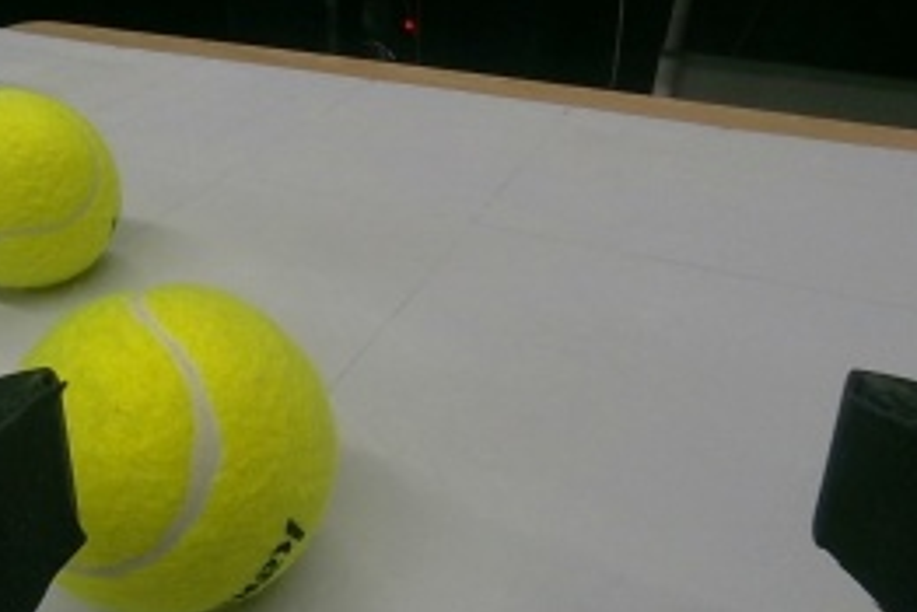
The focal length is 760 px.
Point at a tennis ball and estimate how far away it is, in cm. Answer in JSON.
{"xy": [12, 176], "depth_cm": 23.1}
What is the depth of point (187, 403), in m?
0.128
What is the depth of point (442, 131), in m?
0.384
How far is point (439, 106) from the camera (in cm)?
41.2
